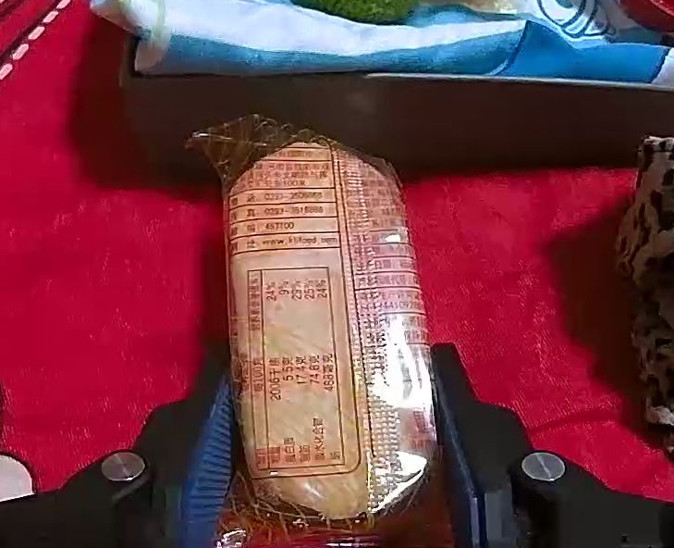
**Question:** Depth of the spot at pixel (4, 434) from the viewer? No need to be exact.
**Answer:** 11 cm

**Question:** Estimate the distance between the camera and the spot at pixel (525, 138). No need to be exact.
**Answer:** 15 cm

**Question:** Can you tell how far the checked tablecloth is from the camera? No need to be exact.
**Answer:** I can't find the checked tablecloth in this picture.

